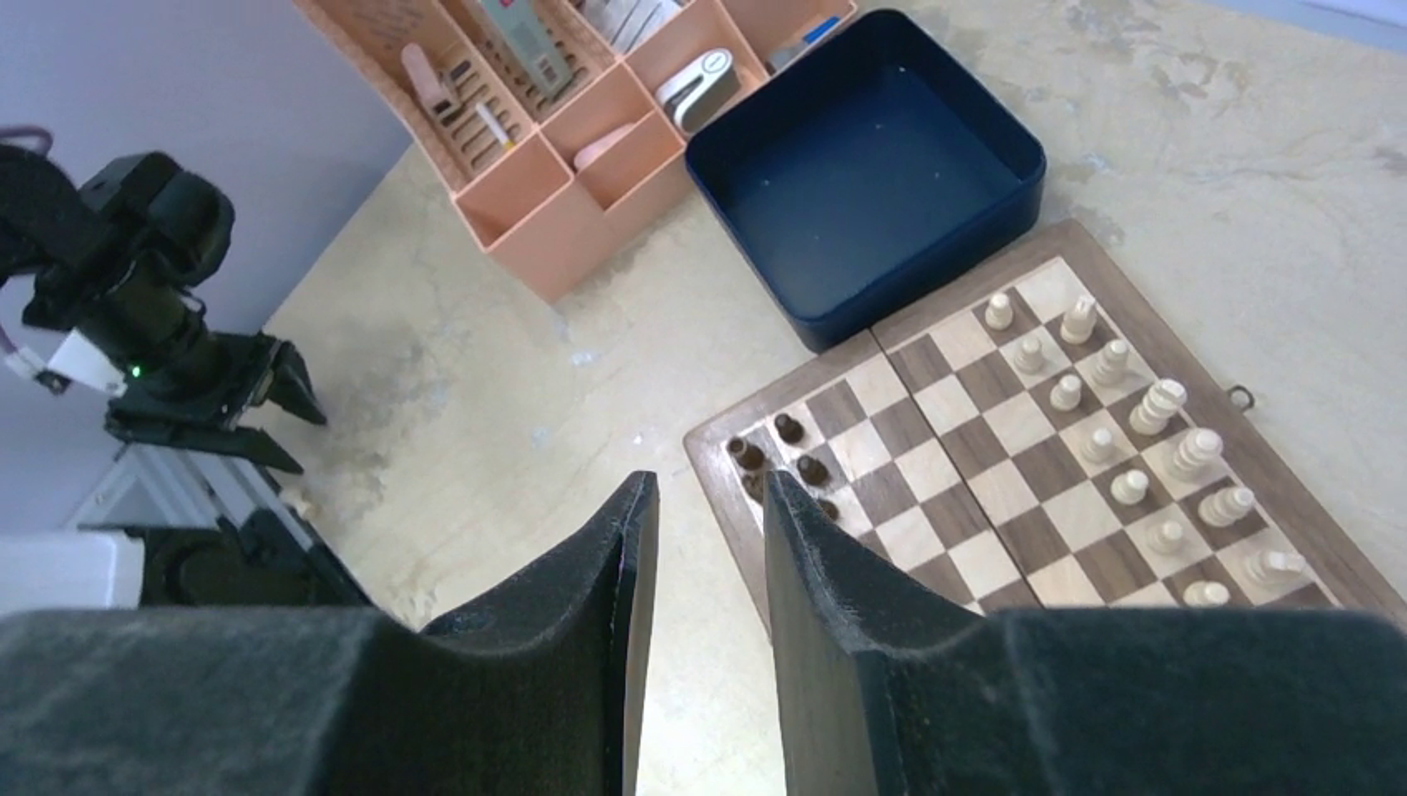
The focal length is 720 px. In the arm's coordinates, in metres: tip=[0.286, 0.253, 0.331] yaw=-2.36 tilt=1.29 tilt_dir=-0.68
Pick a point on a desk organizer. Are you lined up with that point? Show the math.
Desk organizer: at (555, 216)
Going straight down, the gripper lands at: (892, 618)
Offset right in the image: about -0.205 m
Offset up in the image: about 0.279 m
Image right, in the arm's axes = (cos(yaw), sin(yaw)) = (cos(-2.36), sin(-2.36)) = (-0.710, -0.704)
Image up, in the arm's axes = (-sin(yaw), cos(yaw)) = (0.704, -0.710)
Move = offset right * image right + offset up * image up = -0.205 * (-0.710, -0.704) + 0.279 * (0.704, -0.710) = (0.342, -0.054) m
New position = tip + move = (0.286, 0.253) + (0.342, -0.054) = (0.628, 0.199) m
Length of the move = sqrt(0.342^2 + (-0.054)^2) = 0.346 m
Lined up (within 0.02 m)? 0.346 >= 0.02, so no
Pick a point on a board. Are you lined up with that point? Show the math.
Board: at (964, 488)
Going straight down, the gripper lands at: (892, 618)
Offset right in the image: about 0.051 m
Offset up in the image: about 0.069 m
Image right, in the arm's axes = (cos(yaw), sin(yaw)) = (cos(-2.36), sin(-2.36)) = (-0.710, -0.704)
Image up, in the arm's axes = (-sin(yaw), cos(yaw)) = (0.704, -0.710)
Move = offset right * image right + offset up * image up = 0.051 * (-0.710, -0.704) + 0.069 * (0.704, -0.710) = (0.012, -0.085) m
New position = tip + move = (0.286, 0.253) + (0.012, -0.085) = (0.298, 0.168) m
Length of the move = sqrt(0.012^2 + (-0.085)^2) = 0.086 m
Lined up (within 0.02 m)? 0.086 >= 0.02, so no
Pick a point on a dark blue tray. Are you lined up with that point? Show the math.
Dark blue tray: at (866, 169)
Going straight down, the gripper lands at: (892, 618)
Offset right in the image: about 0.010 m (as if seen from straight overhead; perspective puts the point's pixel left of the landing spot)
Offset up in the image: about 0.318 m
Image right, in the arm's axes = (cos(yaw), sin(yaw)) = (cos(-2.36), sin(-2.36)) = (-0.710, -0.704)
Image up, in the arm's axes = (-sin(yaw), cos(yaw)) = (0.704, -0.710)
Move = offset right * image right + offset up * image up = 0.010 * (-0.710, -0.704) + 0.318 * (0.704, -0.710) = (0.217, -0.233) m
New position = tip + move = (0.286, 0.253) + (0.217, -0.233) = (0.503, 0.020) m
Length of the move = sqrt(0.217^2 + (-0.233)^2) = 0.318 m
Lined up (within 0.02 m)? 0.318 >= 0.02, so no
